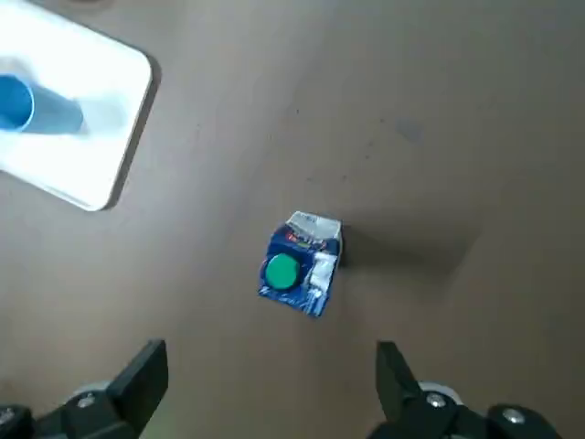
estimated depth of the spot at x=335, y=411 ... 56.4cm
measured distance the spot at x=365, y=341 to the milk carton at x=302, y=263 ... 26.0cm
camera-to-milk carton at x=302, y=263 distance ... 35.4cm
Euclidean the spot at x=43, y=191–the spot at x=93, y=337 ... 26.5cm
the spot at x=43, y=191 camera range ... 59.7cm
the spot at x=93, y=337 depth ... 61.4cm
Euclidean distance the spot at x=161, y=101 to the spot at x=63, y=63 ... 17.3cm
